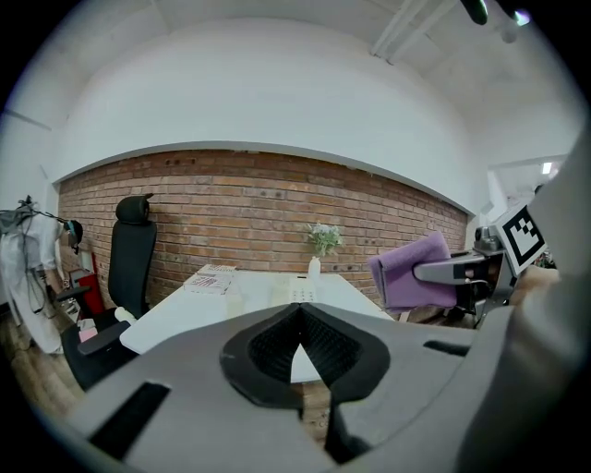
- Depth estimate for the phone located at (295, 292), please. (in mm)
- Roughly 486 mm from the viewpoint.
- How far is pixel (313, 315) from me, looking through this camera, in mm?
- The depth is 87 mm.
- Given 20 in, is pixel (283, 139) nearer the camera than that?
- No.
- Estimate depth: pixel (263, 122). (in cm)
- Its depth is about 57.8 cm.
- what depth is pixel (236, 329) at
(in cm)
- That's 6.8 cm.
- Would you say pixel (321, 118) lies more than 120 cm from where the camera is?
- No.
